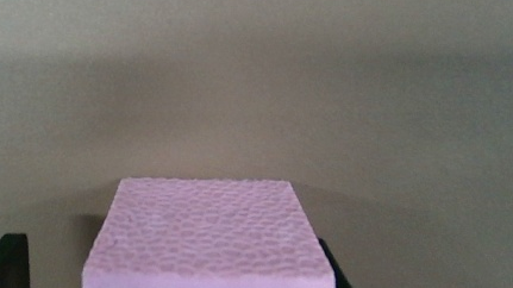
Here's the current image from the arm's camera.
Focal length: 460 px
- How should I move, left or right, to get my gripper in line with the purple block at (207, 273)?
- Right.
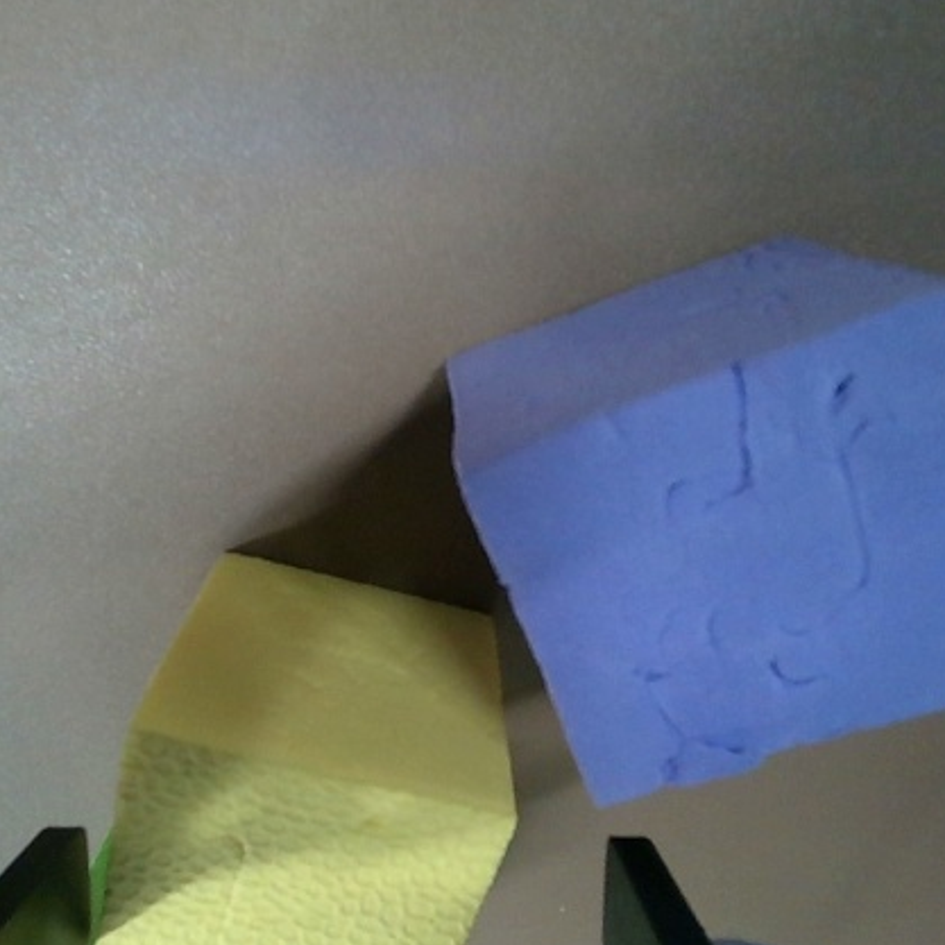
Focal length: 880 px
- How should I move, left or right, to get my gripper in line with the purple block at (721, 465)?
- Right.
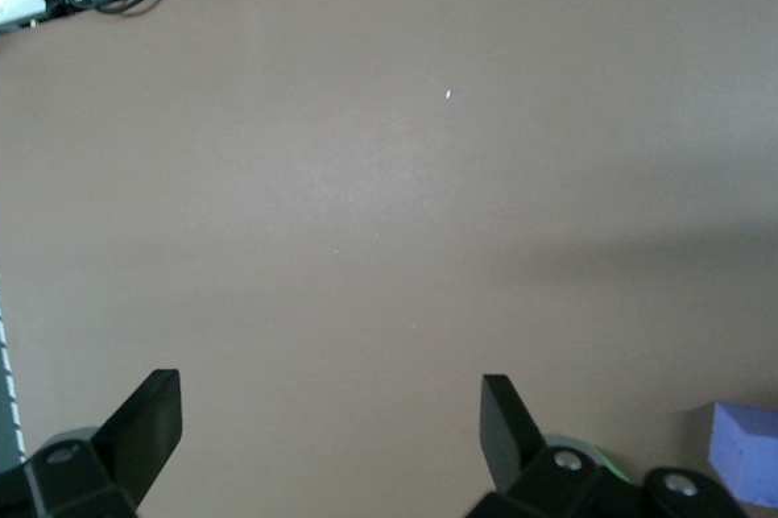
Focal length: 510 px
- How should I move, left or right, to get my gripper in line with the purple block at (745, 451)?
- Right.
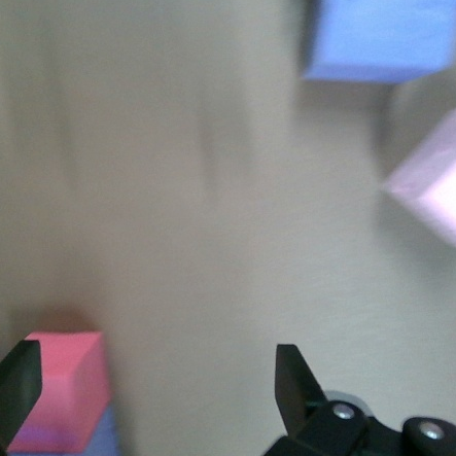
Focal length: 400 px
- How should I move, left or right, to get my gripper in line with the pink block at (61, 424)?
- Left.
